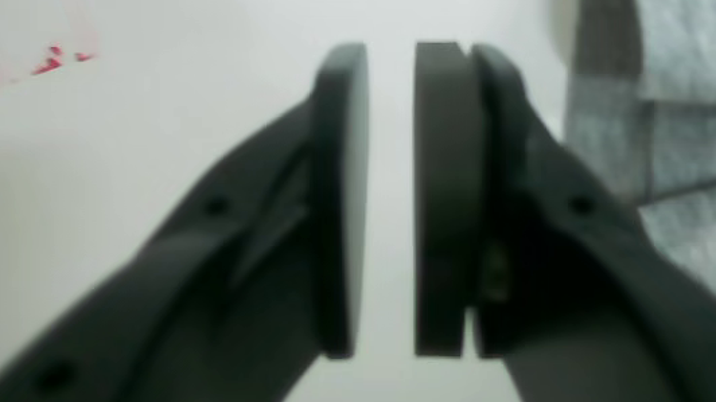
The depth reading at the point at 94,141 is 0.272 m.
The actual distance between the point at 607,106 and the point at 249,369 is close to 0.162 m.
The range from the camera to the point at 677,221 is 0.204 m.
